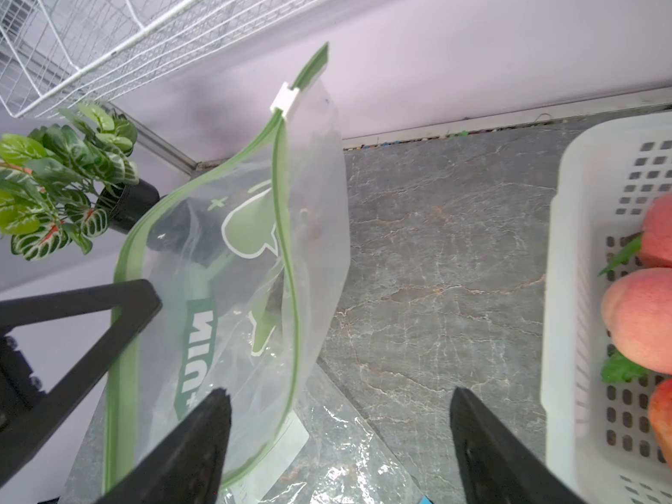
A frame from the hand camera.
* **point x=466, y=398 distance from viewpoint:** 9 cm
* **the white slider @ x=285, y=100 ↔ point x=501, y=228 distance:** 30 cm
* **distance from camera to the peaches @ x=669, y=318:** 19 cm
